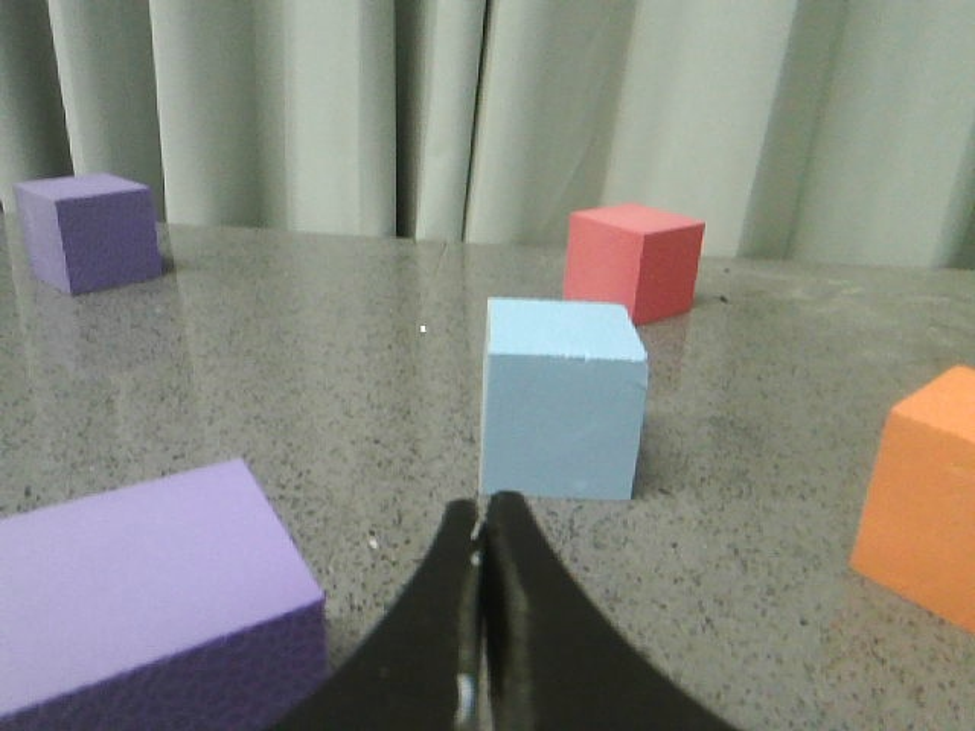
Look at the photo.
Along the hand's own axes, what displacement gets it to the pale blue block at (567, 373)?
27 millimetres to the right; 34 millimetres down; 154 millimetres forward
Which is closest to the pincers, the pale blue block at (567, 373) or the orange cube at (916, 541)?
pale blue block
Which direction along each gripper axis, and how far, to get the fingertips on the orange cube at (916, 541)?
135 millimetres to the right; 72 millimetres down; 108 millimetres forward
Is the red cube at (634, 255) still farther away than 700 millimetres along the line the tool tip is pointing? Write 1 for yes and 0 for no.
0
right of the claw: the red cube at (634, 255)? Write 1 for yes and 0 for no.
1
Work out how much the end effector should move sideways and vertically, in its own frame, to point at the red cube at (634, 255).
86 millimetres to the right; 35 millimetres down
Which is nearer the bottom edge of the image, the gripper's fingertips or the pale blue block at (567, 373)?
the gripper's fingertips
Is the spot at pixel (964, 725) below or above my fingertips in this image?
below
